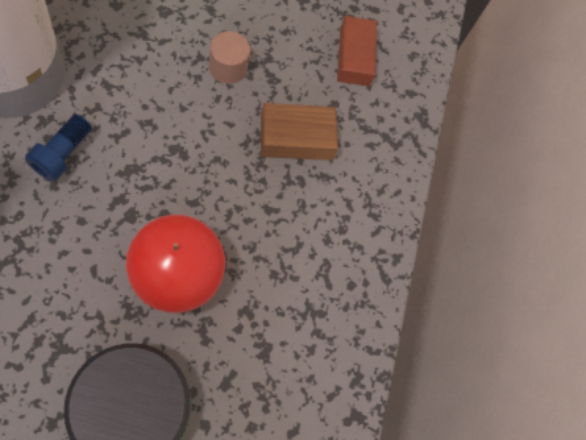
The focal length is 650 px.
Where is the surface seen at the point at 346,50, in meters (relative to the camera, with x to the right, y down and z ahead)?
(0.049, -0.154, 0.590)

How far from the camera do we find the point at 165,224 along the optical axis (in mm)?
462

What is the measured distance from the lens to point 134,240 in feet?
1.53

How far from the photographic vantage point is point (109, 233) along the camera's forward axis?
0.52 metres

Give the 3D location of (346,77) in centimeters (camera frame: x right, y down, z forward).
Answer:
(4.9, -13.0, 59.3)

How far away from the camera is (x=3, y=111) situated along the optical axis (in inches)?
20.74

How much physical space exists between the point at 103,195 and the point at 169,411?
7.33 inches

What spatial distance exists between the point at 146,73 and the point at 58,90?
0.08 m

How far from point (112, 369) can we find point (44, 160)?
0.564ft

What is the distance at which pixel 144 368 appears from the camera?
0.45 m

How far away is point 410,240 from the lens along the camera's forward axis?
557mm

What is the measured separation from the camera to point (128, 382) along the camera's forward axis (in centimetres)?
44.5

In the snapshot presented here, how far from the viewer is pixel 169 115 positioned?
563mm
